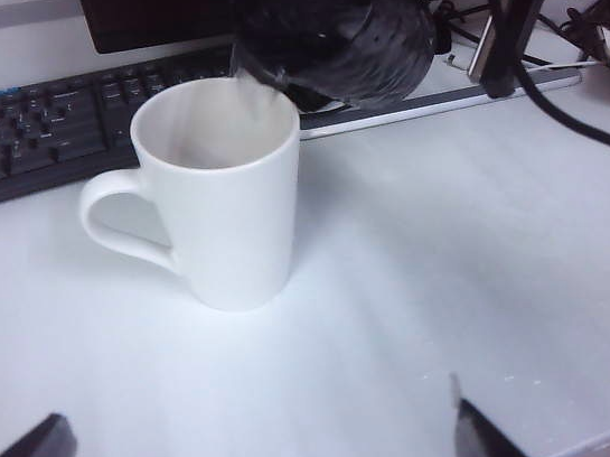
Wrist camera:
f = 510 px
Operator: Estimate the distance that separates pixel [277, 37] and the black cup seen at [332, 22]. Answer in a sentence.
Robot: The vector from pixel [277, 37] to the black cup seen at [332, 22] has a length of 2.7 centimetres.
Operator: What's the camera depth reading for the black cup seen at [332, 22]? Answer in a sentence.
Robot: In this image, the depth of the black cup seen at [332, 22] is roughly 22.4 centimetres.
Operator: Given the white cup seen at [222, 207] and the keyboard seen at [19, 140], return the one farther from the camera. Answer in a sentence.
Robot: Between the white cup seen at [222, 207] and the keyboard seen at [19, 140], the object deeper in the scene is the keyboard.
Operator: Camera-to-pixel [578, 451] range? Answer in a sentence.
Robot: Along the camera's viewing axis, pixel [578, 451] is 27.2 centimetres out.
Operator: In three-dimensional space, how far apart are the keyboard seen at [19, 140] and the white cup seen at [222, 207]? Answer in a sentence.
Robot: From the keyboard seen at [19, 140] to the white cup seen at [222, 207] it is 25.2 centimetres.
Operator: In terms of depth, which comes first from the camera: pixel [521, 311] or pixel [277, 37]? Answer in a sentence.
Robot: In this photo, of pixel [521, 311] and pixel [277, 37], the one closer to the camera is pixel [277, 37].
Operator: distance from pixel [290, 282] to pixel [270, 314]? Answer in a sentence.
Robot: distance from pixel [290, 282] to pixel [270, 314] is roughly 2.8 centimetres
